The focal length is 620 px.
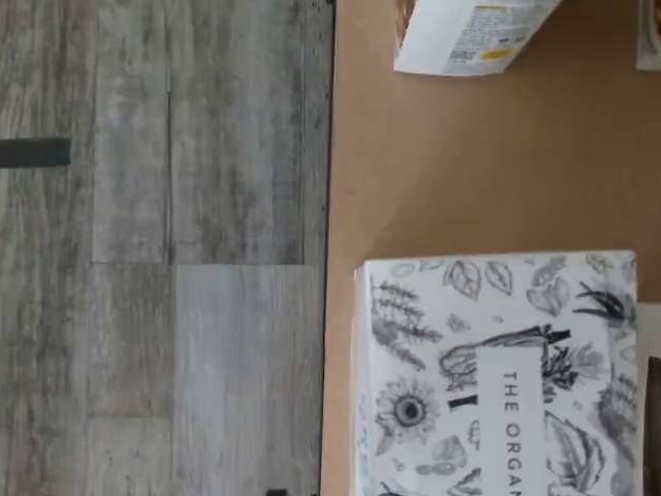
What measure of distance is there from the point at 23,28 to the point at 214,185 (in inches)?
6.32

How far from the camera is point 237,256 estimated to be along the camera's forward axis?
40.3cm

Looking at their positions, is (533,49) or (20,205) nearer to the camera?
(533,49)

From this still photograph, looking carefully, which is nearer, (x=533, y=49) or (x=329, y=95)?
(x=533, y=49)

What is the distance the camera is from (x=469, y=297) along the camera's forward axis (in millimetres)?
145

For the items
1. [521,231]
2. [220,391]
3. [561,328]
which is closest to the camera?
[561,328]

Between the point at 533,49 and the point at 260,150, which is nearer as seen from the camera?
the point at 533,49

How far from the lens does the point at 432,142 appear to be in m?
0.332

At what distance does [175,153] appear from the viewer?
407mm

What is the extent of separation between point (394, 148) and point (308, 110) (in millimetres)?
97

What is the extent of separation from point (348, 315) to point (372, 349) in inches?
7.02

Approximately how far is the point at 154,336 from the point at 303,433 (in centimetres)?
11.3

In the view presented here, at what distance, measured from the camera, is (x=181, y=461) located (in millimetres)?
396

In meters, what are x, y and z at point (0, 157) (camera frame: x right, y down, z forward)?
(-0.211, -0.058, 0.408)

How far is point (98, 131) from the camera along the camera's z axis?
408 millimetres

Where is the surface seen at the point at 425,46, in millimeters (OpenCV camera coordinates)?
(44, -93, 291)

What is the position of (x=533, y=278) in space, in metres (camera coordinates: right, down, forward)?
(0.047, 0.007, 0.145)

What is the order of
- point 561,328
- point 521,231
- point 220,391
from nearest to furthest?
point 561,328 < point 521,231 < point 220,391

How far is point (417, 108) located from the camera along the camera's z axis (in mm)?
333

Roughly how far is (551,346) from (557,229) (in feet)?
0.659

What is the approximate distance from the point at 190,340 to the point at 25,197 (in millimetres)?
140

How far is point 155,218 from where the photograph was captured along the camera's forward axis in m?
0.405

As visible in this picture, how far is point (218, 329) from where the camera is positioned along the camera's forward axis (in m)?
0.401
